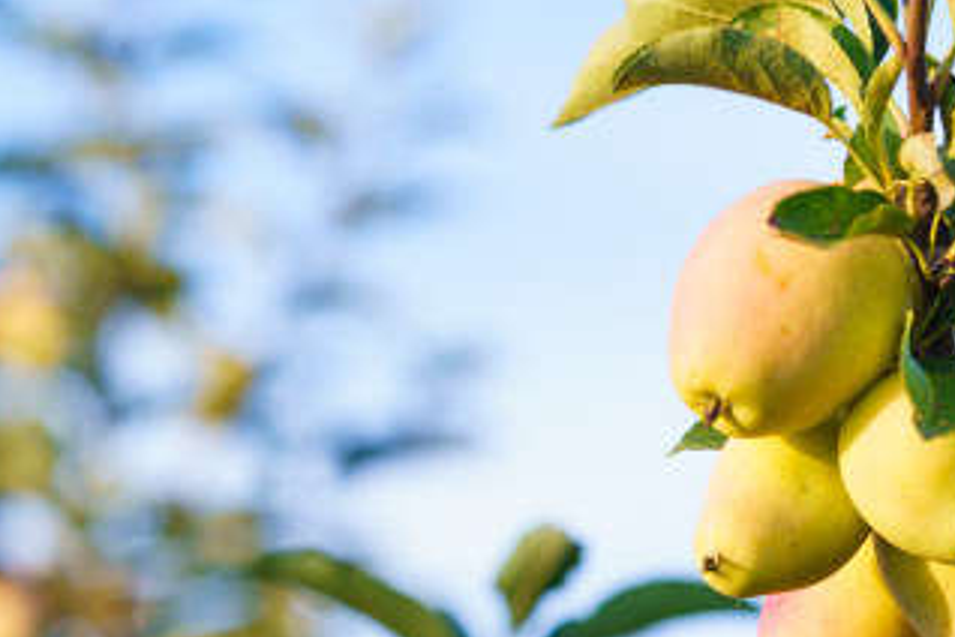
(1) Depth of the small unripe apple at pixel (785, 320) from the viewer? Answer in m.
Solution: Around 0.703 meters.
(2) Could you estimate how far the spot at (773, 28) is from the camera? Answer in m.
Solution: Approximately 0.758 meters.
(3) How far is the spot at (686, 34) from where the picture was taken? Answer in m.
Solution: 0.748 meters, roughly.
(4) what depth is the spot at (809, 208) at
Answer in m.
Solution: The camera is 0.707 meters from the spot at (809, 208).
(5) Can you tell how far the spot at (824, 211) is from the camera? Answer in m.
Solution: Close to 0.712 meters.
(6) What's the distance between the small unripe apple at pixel (785, 320) and the spot at (809, 208)? Answer in m.
Solution: I get 0.024 meters.
